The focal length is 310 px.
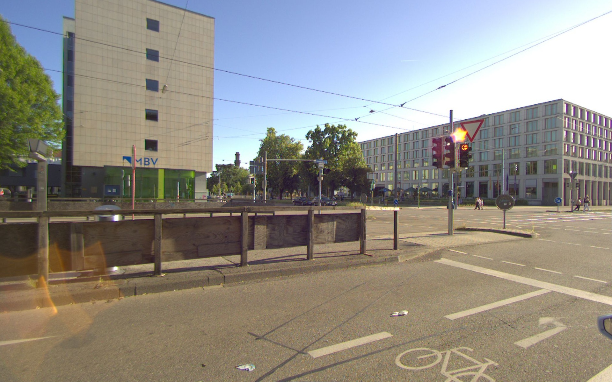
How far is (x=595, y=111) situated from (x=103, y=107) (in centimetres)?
10583

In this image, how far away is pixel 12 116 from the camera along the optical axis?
74.2 feet

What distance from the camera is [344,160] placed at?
5909cm

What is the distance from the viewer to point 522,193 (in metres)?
76.1

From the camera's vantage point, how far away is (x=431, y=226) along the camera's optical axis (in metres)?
14.6

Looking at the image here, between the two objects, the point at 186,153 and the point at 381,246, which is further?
the point at 186,153

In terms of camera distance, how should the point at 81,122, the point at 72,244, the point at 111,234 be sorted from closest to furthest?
1. the point at 72,244
2. the point at 111,234
3. the point at 81,122

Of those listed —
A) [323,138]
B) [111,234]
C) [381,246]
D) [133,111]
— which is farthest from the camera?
[323,138]

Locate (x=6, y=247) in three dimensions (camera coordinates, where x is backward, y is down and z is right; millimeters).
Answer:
(-4164, 694, -4007)

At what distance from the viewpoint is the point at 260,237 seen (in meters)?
5.95

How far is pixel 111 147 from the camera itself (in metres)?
33.8

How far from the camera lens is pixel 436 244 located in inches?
350

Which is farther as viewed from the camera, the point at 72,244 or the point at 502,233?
the point at 502,233

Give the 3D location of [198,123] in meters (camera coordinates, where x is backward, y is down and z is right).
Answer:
(-38.37, -8.25, -13.39)

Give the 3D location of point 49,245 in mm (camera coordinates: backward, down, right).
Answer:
(-4414, 709, -3646)

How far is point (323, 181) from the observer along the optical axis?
71889mm

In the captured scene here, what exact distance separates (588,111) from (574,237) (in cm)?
9210

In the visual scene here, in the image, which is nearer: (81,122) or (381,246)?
(381,246)

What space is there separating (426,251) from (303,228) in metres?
3.48

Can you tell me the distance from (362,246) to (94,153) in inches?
1388

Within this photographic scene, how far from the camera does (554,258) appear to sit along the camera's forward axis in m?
7.52

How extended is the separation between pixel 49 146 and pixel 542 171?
89.1 metres

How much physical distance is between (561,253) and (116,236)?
10022 mm
